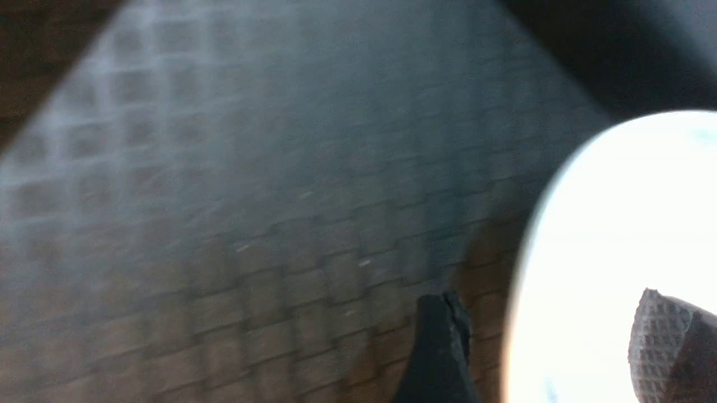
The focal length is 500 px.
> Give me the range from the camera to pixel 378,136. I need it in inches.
5.7 inches.
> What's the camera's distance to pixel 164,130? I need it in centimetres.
12.3 centimetres.
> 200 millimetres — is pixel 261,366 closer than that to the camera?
Yep.
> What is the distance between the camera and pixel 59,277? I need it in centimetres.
11.3 centimetres.
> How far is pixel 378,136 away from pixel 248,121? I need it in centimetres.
3.7 centimetres.
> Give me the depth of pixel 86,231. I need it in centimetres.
11.6 centimetres.
